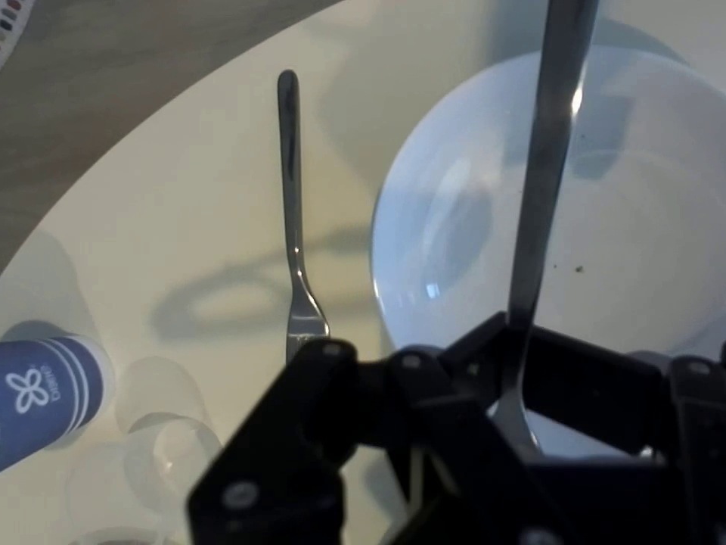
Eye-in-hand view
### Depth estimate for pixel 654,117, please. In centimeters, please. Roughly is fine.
The depth is 24 cm.

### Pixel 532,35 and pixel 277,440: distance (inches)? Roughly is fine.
10 in or so.

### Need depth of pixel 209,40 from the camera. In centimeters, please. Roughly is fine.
I'd say 123 cm.

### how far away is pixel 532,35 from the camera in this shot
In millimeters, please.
282 mm, roughly.

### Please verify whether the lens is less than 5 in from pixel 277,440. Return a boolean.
True

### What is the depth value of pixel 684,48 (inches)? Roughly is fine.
Depth: 10 in.

